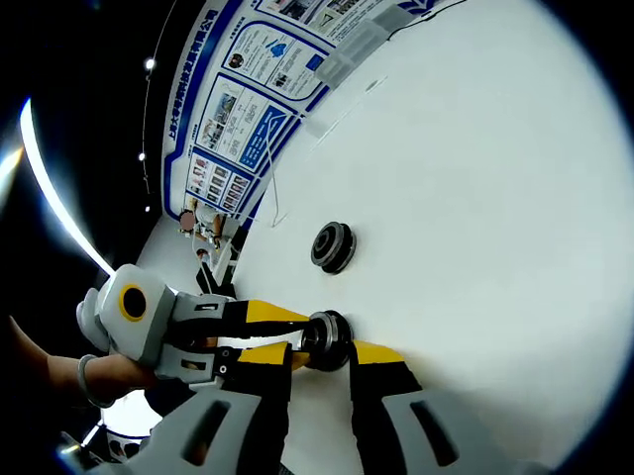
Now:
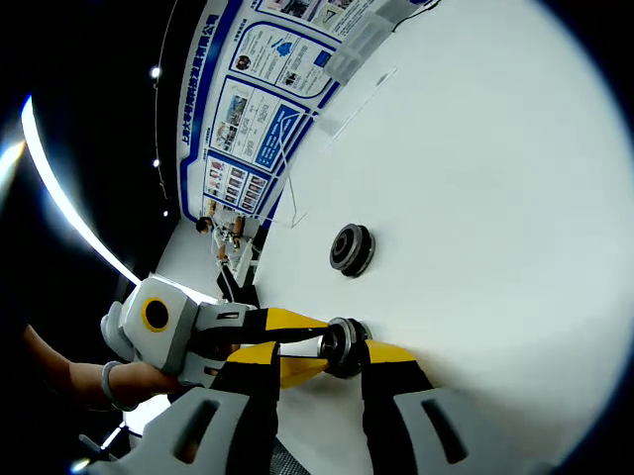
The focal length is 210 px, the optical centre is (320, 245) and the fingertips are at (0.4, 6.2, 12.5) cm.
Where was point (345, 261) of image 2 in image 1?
[326, 257]
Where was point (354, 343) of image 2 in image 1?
[336, 338]
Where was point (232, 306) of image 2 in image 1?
[210, 297]
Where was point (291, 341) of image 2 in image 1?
[272, 335]
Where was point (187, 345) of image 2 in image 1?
[164, 337]
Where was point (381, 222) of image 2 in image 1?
[364, 220]
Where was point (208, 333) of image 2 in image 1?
[186, 325]
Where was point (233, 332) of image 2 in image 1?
[211, 324]
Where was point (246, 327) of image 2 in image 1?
[225, 318]
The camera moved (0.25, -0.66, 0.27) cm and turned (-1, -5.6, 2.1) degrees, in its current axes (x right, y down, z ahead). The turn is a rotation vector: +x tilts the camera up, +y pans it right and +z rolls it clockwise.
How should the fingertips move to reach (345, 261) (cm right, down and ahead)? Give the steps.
Same point in image 1: (326, 257)
Lens distortion: small
Corrected for the turn = (326, 257) rotated by (1, 5.6, -2.1) degrees = (347, 253)
Parallax in y = 253 - 261 = -8 px, too small to triangulate
Depth by eye ≈ 16.4 cm
Right of the camera = (x - centre x) · depth / focal length = (345 - 320) · 16.4 / 210 = 2.0 cm
Down from the camera = (y - centre y) · depth / focal length = (261 - 245) · 16.4 / 210 = 1.2 cm
From the fingertips = (right, down, depth) - fingertips = (2.0, 1.2, 16.4) - (0.4, 6.2, 12.5) = (1.6, -5.0, 3.9) cm
Between the fingers? no
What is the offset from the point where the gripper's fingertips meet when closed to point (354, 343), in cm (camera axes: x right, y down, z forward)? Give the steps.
Same point in image 1: (336, 338)
Lens distortion: too large to triangulate
Depth by eye ≈ 11.8 cm
Right of the camera ≈ 2.1 cm
Down from the camera ≈ 6.1 cm
From the fingertips = (right, down, depth) - fingertips = (2.1, 6.1, 11.8) - (0.4, 6.2, 12.5) = (1.7, -0.1, -0.7) cm
Between the fingers? yes
